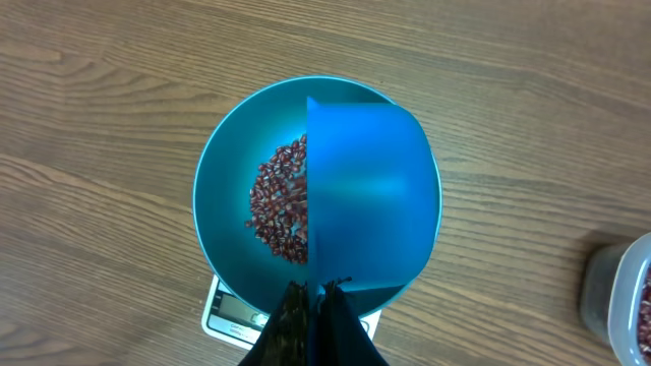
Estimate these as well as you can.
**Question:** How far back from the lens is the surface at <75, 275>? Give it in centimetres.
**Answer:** 33.2 centimetres.

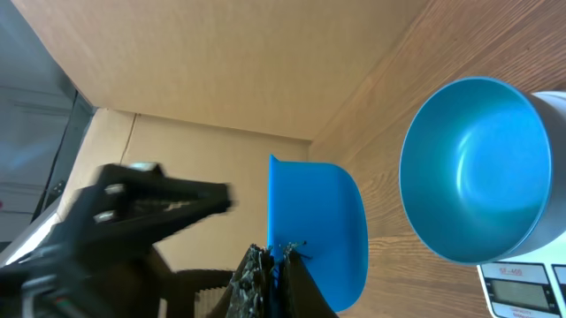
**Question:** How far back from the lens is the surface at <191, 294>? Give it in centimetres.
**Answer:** 23.1 centimetres.

